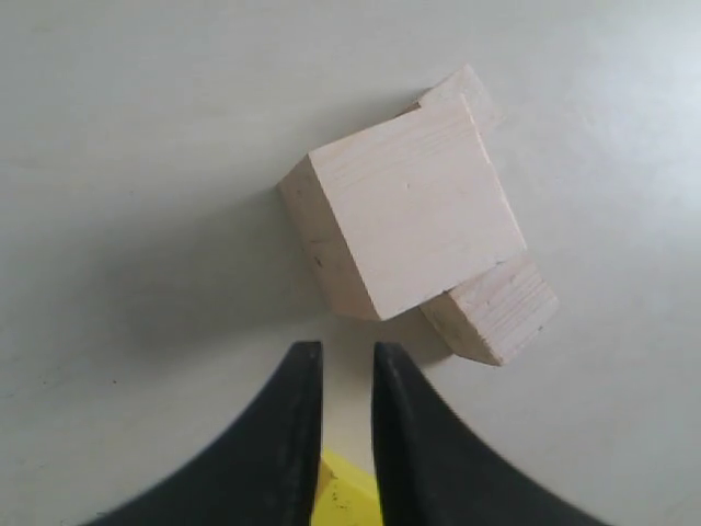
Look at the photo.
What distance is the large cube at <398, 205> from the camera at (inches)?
Roughly 9.1 in.
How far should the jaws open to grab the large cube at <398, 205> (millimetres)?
Roughly 101 mm.
